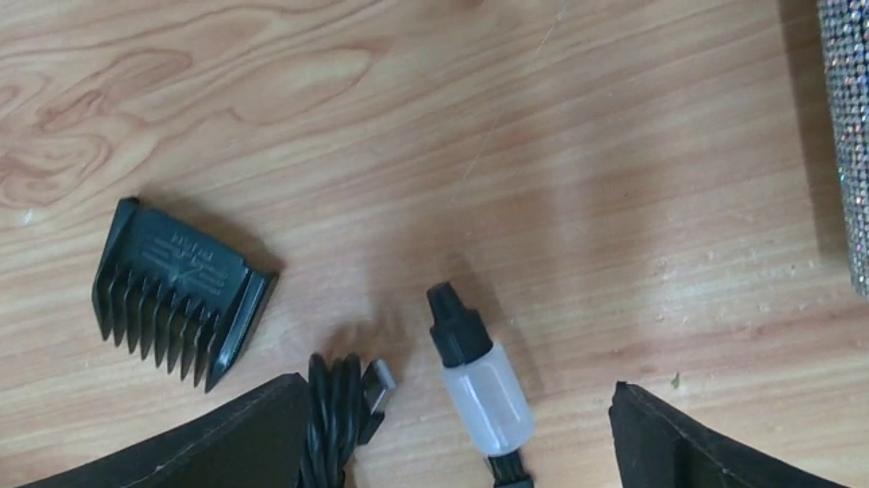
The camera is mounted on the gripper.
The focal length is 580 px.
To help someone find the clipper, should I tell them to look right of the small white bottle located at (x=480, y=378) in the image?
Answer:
No.
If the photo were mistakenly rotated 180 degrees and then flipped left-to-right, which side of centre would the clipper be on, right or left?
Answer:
Left.
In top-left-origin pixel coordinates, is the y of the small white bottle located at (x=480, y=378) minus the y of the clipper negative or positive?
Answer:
Positive.
